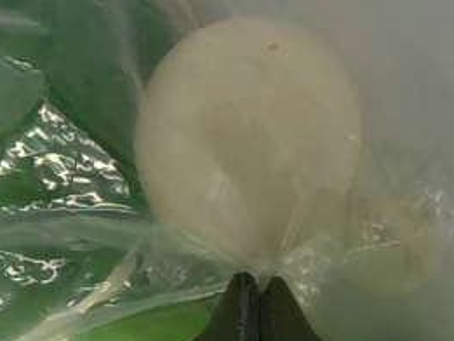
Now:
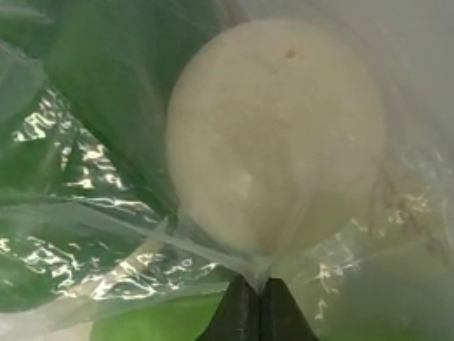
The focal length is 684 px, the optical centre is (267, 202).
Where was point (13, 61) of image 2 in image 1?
moved
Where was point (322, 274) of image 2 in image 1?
hidden
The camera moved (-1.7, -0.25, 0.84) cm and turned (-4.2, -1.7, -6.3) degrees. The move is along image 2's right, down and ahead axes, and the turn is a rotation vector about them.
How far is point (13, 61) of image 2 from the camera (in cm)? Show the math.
Same point in image 1: it moved, so can't triangulate
Estimated depth: about 14.5 cm
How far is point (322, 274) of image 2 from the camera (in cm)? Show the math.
Same point in image 1: hidden, so can't triangulate
Estimated depth: about 17.1 cm
